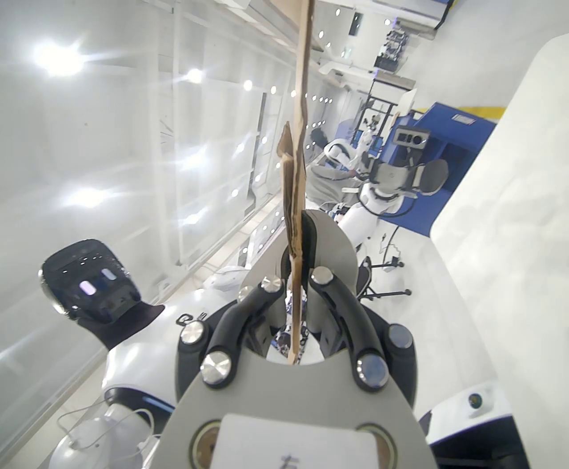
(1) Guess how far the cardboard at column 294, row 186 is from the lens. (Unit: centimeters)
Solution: about 9.7 centimeters
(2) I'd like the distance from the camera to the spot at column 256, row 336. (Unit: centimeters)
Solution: about 7.8 centimeters
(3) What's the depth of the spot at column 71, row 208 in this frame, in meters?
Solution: about 2.670 meters
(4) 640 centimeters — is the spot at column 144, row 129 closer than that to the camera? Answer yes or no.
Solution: yes
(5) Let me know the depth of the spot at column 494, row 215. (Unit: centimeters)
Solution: about 46.9 centimeters
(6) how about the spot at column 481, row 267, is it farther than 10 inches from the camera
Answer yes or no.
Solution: yes
